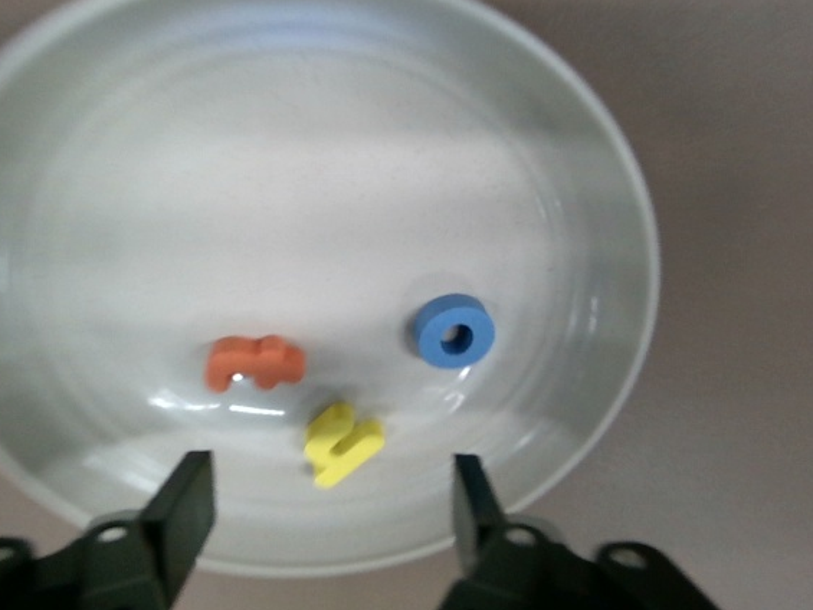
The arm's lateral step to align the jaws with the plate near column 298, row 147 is 0.4 inches left.
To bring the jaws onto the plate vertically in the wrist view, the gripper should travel 3.7 inches up.
